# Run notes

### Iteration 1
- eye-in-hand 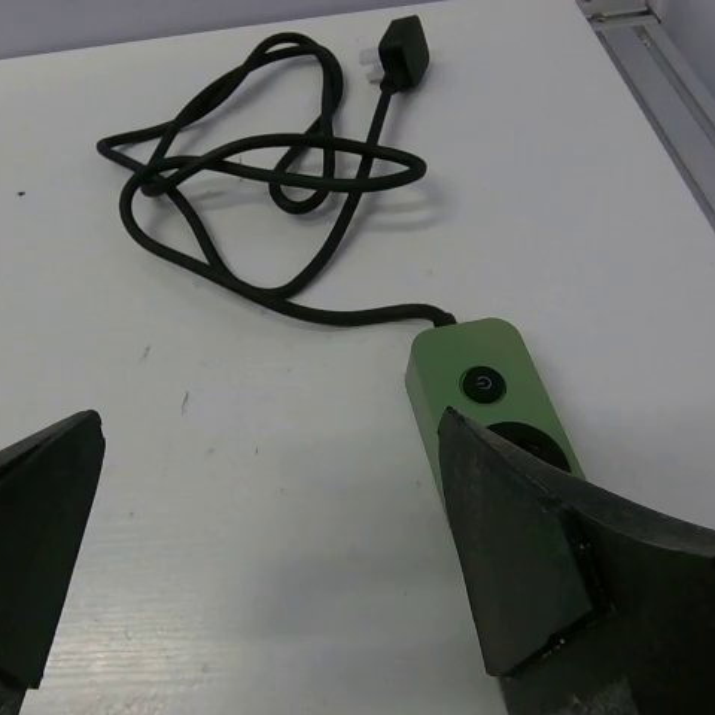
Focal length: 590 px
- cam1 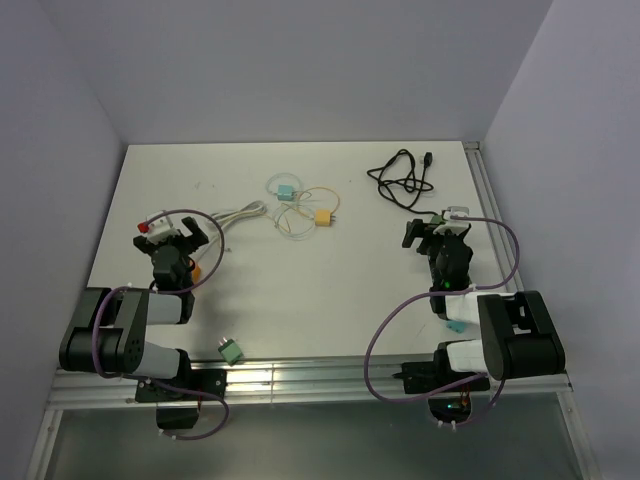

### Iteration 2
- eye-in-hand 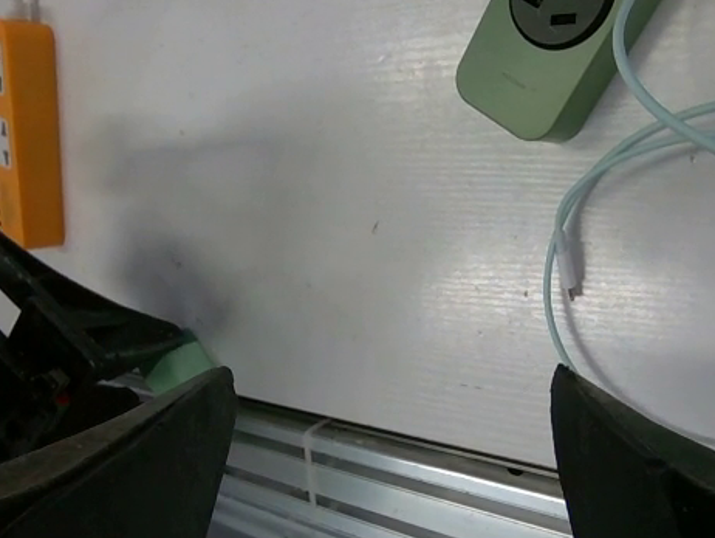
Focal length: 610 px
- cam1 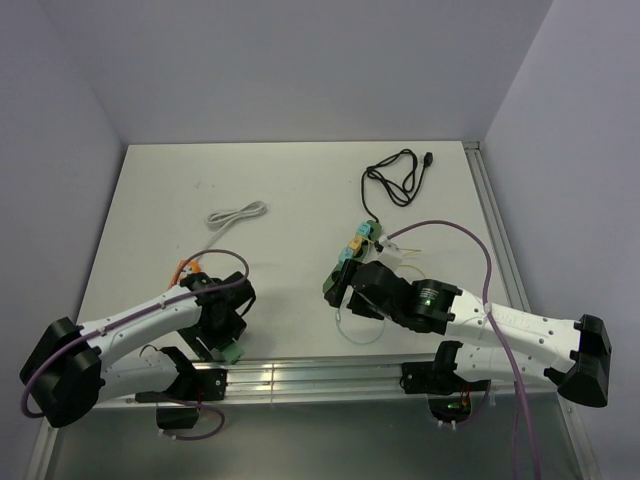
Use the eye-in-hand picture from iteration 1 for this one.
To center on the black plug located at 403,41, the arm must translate right.
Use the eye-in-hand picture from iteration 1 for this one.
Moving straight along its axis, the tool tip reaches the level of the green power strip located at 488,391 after 5.2 cm.
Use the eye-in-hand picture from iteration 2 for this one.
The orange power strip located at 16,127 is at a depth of 41.1 cm.
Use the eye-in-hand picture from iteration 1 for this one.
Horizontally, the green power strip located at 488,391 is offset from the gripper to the right.
